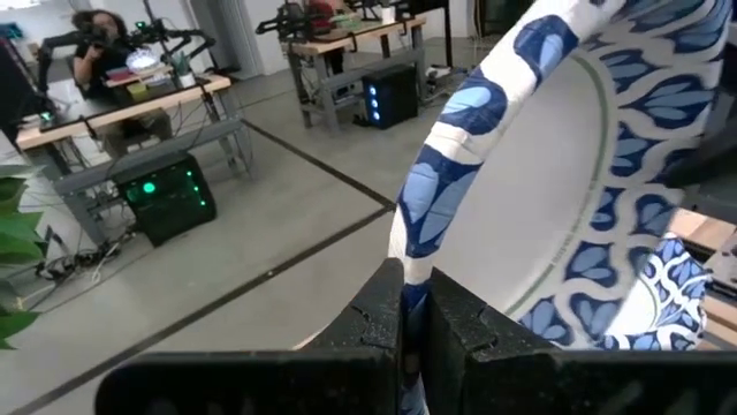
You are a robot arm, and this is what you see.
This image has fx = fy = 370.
1. What distance is the spot at pixel (x=251, y=46) from the camera at?
About 17.4 ft.
2. Camera distance of the spot at pixel (x=51, y=104)?
About 9.8 ft.
3. Is the spot at pixel (x=69, y=332) at a shallower depth than the spot at pixel (x=233, y=161)?
Yes.
